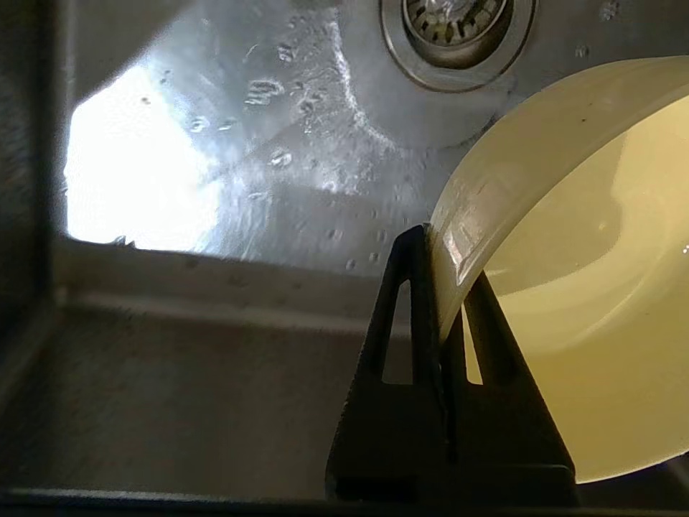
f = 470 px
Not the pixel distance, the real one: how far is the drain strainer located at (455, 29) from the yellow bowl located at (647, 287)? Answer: 10.1 inches
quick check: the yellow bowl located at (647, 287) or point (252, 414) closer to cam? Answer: the yellow bowl located at (647, 287)
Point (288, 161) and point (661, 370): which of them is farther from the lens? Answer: point (288, 161)
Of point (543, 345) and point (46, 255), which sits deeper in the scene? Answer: point (46, 255)
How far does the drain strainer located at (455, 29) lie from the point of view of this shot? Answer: 13.5 inches
